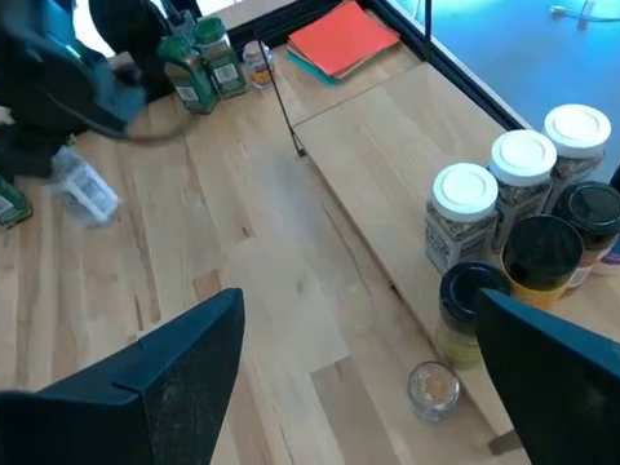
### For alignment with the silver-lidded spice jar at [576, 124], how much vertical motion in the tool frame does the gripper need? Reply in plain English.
Should be 0.9 in up.

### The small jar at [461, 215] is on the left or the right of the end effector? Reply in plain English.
Right, I think.

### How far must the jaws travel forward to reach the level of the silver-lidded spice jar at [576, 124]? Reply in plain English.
I'd say 8.7 in.

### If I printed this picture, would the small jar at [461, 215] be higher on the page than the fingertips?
Yes.

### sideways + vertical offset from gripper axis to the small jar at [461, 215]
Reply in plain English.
The sideways and vertical offset from the gripper's axis to the small jar at [461, 215] is 3.4 in right and 1.4 in down.

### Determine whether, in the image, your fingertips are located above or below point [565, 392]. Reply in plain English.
In the image, the fingertips are above point [565, 392].

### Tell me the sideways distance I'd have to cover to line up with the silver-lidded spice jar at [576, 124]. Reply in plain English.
Roughly 7.0 in right for the silver-lidded spice jar at [576, 124].

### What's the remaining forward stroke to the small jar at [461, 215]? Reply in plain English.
The small jar at [461, 215]: 7.2 in.

